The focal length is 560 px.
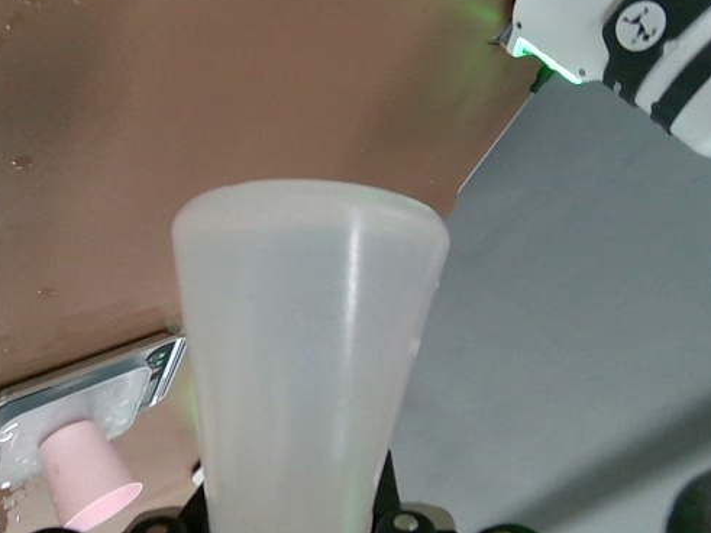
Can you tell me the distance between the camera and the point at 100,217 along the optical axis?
40.7cm

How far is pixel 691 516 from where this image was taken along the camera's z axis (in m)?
0.158

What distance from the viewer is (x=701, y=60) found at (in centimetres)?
44.5

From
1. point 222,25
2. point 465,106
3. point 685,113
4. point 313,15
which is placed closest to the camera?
point 222,25

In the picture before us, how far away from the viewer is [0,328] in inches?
16.83

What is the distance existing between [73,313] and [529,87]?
1.994 ft

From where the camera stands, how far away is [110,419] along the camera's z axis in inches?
23.00

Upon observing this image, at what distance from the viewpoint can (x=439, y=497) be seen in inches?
73.76

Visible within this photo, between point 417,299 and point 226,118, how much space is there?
31.3 cm

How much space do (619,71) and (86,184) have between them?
0.441m

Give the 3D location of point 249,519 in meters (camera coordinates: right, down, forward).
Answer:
(-0.025, 0.060, 0.132)

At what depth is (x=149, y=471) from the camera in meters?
0.948

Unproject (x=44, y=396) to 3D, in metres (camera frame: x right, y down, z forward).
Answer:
(-0.276, 0.115, 0.486)

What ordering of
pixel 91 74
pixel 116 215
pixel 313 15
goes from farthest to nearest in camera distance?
pixel 116 215 > pixel 313 15 > pixel 91 74

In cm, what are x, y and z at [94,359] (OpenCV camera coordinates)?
(-25.2, 9.0, 53.3)

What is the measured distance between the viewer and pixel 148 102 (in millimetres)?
355

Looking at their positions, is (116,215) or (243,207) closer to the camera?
(243,207)

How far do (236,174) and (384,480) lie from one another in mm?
376

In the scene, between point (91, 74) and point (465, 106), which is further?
point (465, 106)

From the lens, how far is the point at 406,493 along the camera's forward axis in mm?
1970

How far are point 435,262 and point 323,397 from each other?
45 mm

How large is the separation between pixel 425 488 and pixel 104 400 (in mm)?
1571

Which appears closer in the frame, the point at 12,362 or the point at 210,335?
the point at 210,335
